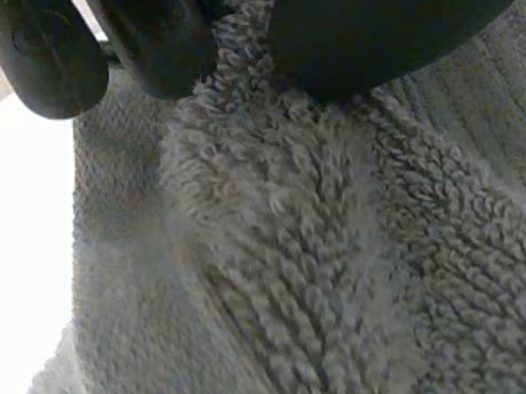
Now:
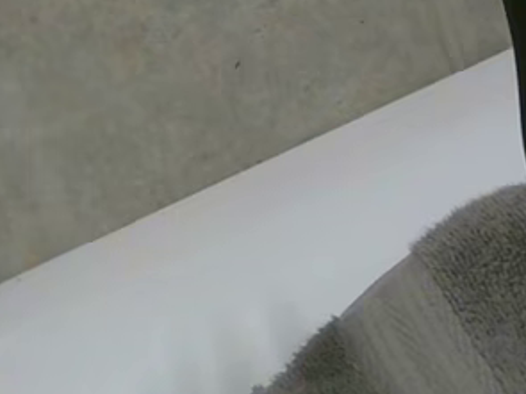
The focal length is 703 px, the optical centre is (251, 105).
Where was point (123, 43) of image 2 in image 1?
out of view
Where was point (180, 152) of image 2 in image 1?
out of view
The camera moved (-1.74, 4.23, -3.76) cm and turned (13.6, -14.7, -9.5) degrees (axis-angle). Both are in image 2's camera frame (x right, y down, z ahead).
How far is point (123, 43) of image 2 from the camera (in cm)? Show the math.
Same point in image 1: out of view, so can't triangulate
Depth ≈ 67.1 cm
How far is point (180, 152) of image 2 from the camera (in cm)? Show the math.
Same point in image 1: out of view, so can't triangulate
Depth ≈ 69.1 cm
